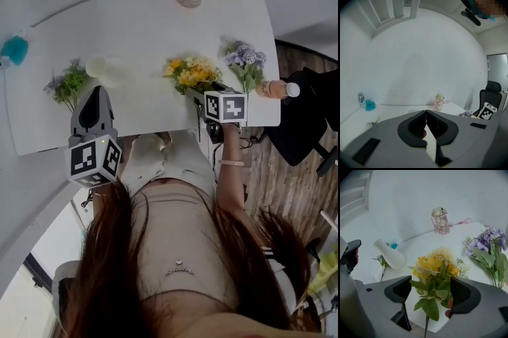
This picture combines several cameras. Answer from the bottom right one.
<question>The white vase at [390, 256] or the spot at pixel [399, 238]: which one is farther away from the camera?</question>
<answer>spot at pixel [399, 238]</answer>
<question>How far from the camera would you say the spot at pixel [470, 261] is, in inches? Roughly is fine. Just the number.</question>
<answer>5</answer>
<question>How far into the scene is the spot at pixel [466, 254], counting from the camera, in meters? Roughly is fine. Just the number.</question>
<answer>0.15</answer>
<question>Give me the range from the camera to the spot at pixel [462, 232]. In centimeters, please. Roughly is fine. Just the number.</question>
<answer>24</answer>
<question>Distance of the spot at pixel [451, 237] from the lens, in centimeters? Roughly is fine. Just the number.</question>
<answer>26</answer>
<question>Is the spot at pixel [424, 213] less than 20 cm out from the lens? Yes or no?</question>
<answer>no</answer>
